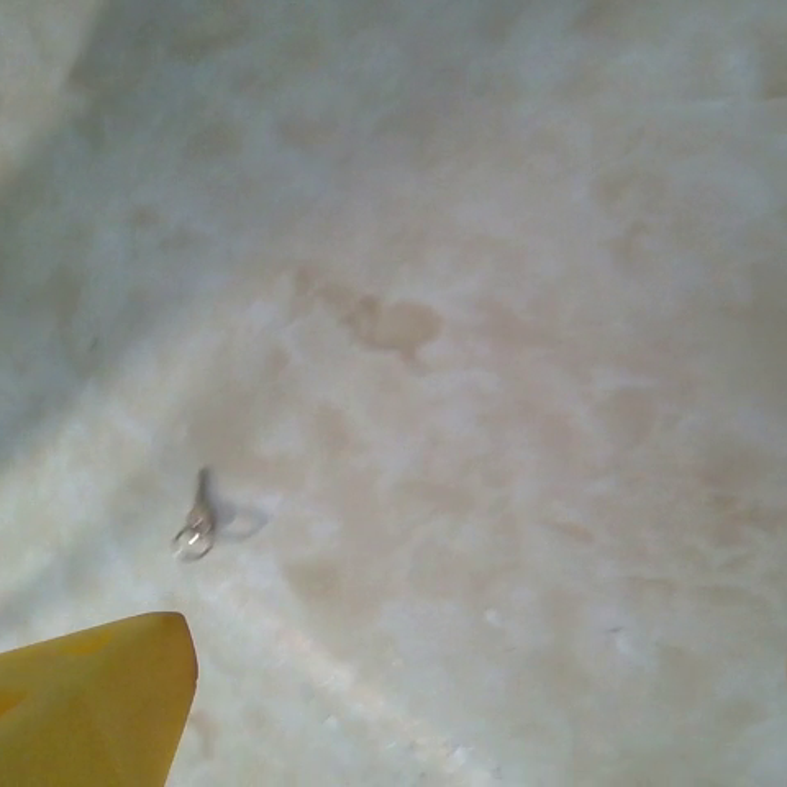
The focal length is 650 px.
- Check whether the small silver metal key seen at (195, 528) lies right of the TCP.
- no
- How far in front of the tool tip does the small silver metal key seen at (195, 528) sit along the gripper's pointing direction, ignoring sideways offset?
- about 17 cm
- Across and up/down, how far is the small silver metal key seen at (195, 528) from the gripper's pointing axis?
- left: 13 cm, down: 11 cm
